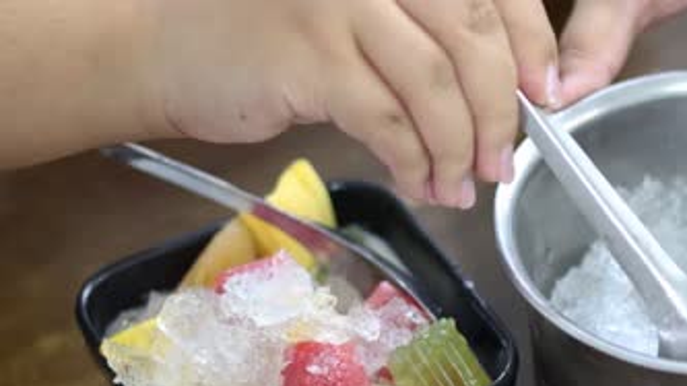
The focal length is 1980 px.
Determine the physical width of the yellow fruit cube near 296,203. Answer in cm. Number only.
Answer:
2.3
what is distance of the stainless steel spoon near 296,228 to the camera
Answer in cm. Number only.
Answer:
64.2
